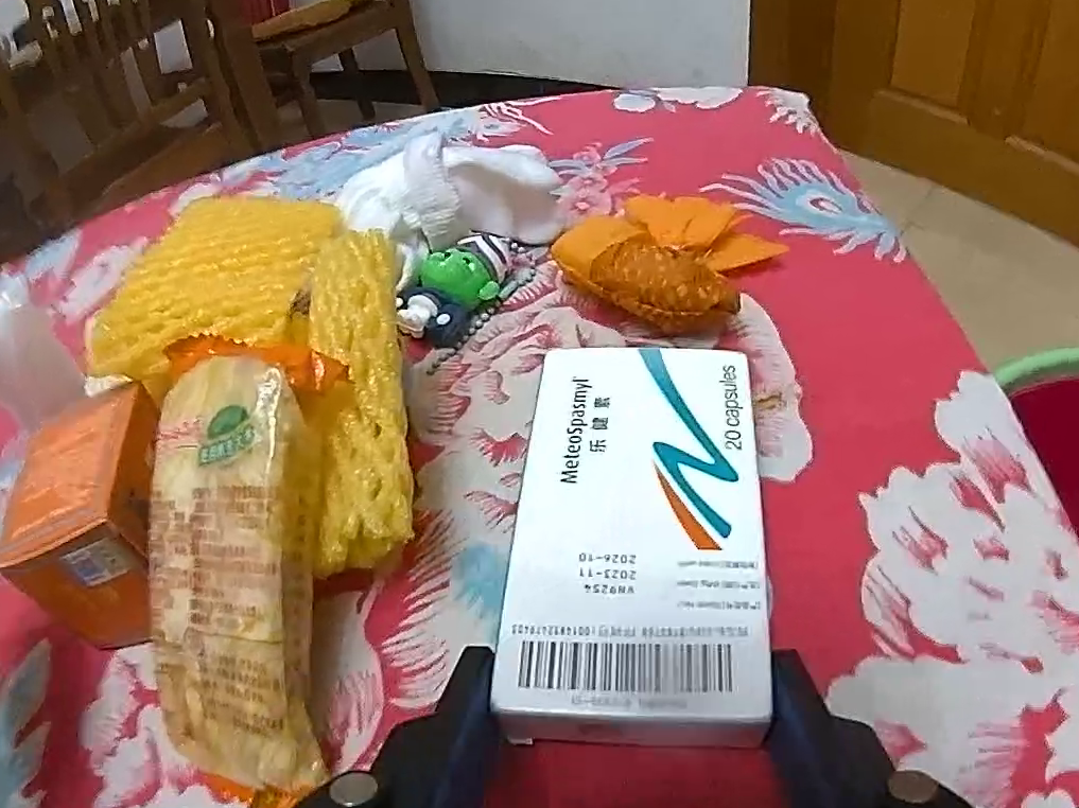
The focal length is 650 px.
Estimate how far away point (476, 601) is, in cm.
14.1
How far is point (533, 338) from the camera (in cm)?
19.1
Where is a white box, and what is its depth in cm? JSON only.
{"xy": [633, 611], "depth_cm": 11.7}
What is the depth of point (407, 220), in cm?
19.0
